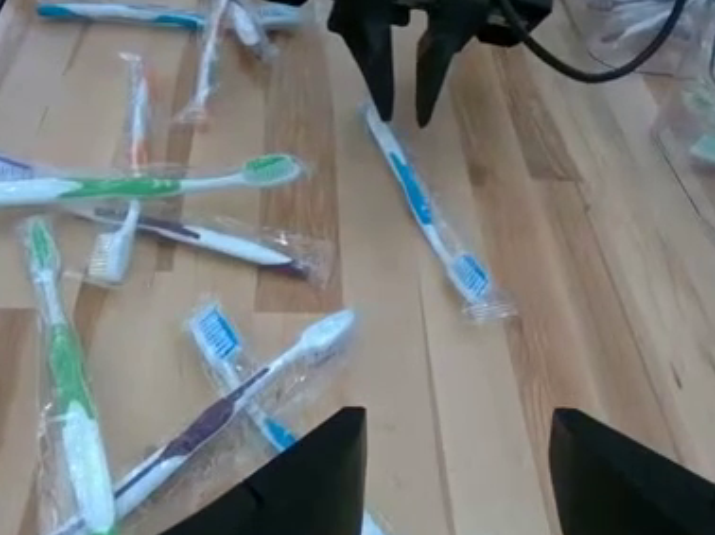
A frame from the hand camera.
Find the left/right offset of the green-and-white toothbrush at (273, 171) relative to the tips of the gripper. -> It comes to 8.9cm left.
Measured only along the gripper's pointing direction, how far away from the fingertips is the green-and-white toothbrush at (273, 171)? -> About 29.4cm.
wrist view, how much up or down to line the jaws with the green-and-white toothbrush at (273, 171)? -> Shift 1.3cm up to line up.
